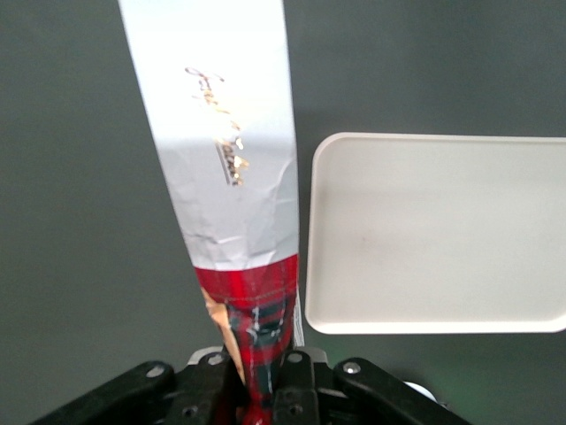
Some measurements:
Is point (314, 343) less than 900mm out from the lens? (Y/N)
Y.

What distance is the box at (225, 176) from the camera at (millimeters)? Digits only.
89

Is it the case that point (240, 150) is closer to the camera than the tray at (438, 235)? (Y/N)
Y.

